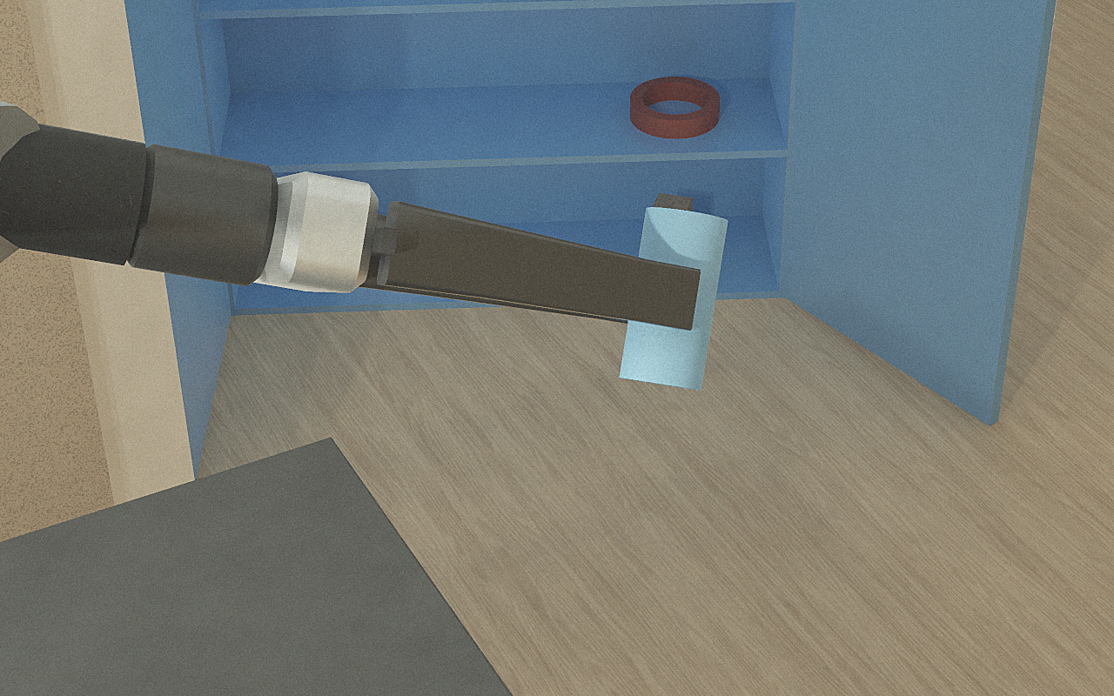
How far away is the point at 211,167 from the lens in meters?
0.714

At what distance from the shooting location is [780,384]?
2349 millimetres

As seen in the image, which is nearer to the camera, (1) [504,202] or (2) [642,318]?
(2) [642,318]

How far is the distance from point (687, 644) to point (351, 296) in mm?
690

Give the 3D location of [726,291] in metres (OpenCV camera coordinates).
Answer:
(0.200, -0.067, 2.483)

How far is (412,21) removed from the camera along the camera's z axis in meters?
2.445

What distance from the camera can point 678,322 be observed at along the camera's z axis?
0.760 metres

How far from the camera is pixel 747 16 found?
8.063 feet

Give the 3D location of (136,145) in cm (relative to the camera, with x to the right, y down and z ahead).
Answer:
(-14.2, -6.8, 71.0)

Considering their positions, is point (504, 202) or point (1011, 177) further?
point (504, 202)

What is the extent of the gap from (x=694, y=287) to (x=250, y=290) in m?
1.786

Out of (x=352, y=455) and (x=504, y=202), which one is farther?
(x=504, y=202)

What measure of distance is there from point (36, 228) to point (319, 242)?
9.4cm

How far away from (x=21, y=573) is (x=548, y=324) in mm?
1382

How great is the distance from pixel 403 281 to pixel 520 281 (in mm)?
43

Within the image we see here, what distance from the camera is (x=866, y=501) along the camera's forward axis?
7.160 feet

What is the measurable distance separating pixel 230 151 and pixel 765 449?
2.266ft

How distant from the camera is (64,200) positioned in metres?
0.692

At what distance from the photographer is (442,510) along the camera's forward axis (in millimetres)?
2180

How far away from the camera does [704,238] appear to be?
2.527 feet

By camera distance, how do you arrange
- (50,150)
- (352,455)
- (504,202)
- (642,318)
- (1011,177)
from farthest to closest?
(504,202), (352,455), (1011,177), (642,318), (50,150)

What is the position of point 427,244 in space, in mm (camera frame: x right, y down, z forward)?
(-44, -35, 709)

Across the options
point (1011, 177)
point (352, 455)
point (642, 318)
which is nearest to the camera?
point (642, 318)
